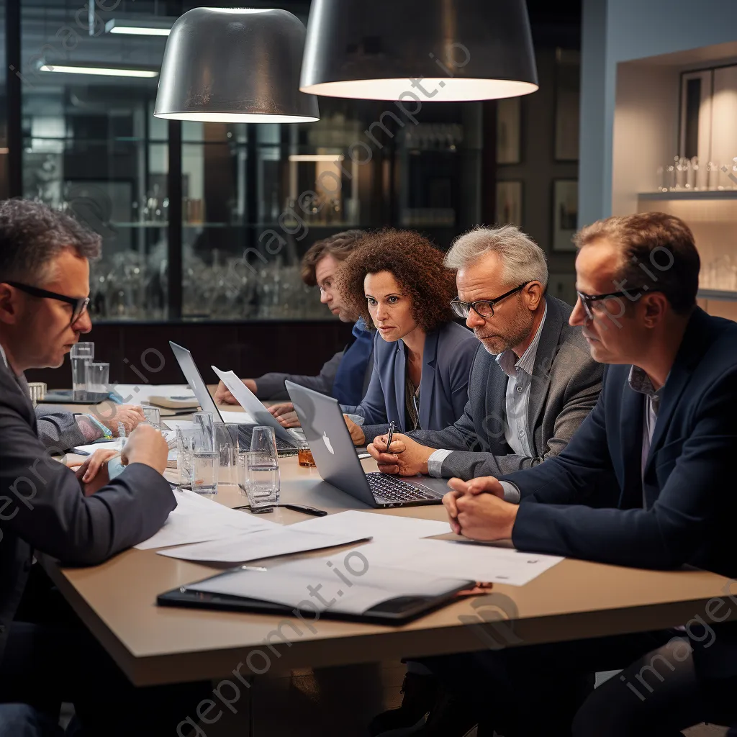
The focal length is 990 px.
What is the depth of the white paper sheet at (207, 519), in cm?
189.2
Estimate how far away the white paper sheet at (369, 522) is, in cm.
187.7
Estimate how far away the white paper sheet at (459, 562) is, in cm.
163.8
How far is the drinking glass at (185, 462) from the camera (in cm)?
232.0
